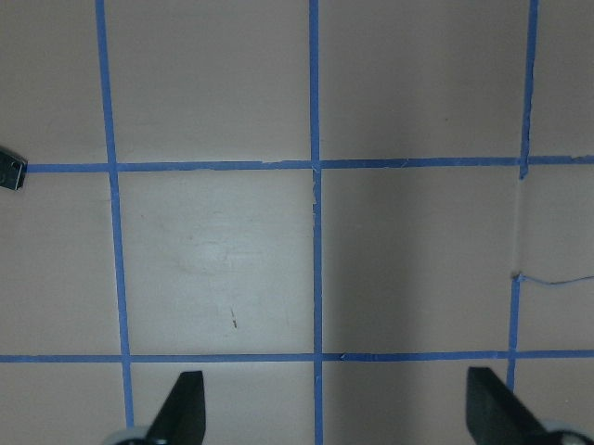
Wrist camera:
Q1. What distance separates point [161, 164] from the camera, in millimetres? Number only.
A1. 508

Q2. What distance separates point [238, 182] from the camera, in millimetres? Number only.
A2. 510

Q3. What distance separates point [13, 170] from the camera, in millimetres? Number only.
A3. 501

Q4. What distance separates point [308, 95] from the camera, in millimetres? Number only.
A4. 495

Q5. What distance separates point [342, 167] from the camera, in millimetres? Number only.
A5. 506

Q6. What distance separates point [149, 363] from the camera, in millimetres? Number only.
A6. 542

